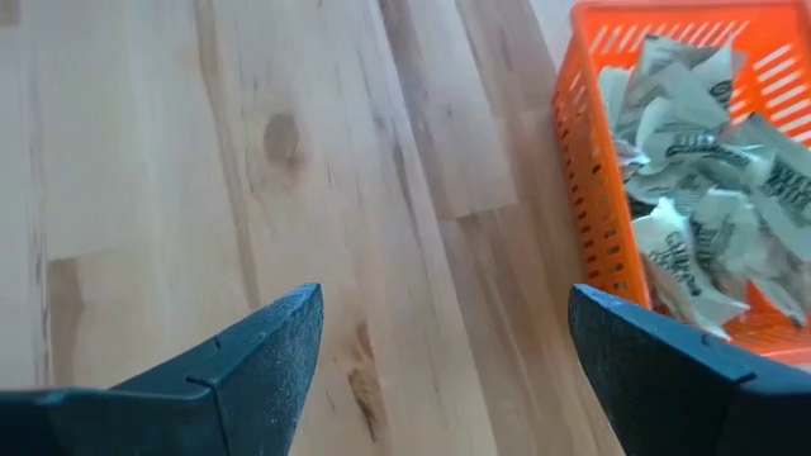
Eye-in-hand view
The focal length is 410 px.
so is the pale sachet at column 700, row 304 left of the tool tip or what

no

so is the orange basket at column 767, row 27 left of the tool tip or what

no

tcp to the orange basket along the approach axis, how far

roughly 0.115 m

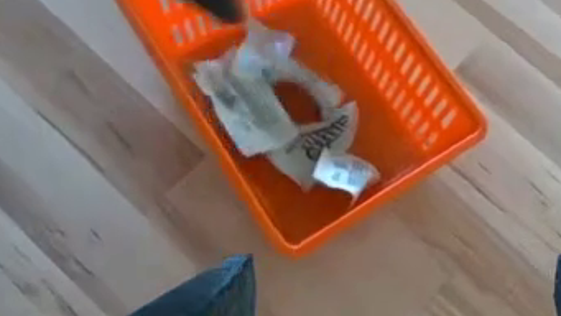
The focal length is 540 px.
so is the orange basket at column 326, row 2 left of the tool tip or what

yes

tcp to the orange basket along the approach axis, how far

roughly 0.226 m

